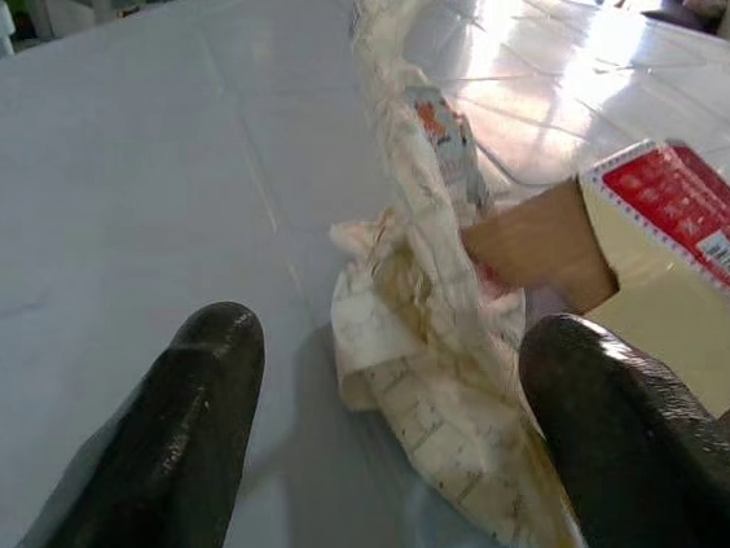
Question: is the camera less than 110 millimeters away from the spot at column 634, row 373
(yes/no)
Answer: yes

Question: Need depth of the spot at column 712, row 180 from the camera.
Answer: 212 millimeters

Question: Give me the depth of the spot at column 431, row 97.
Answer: 159 millimeters

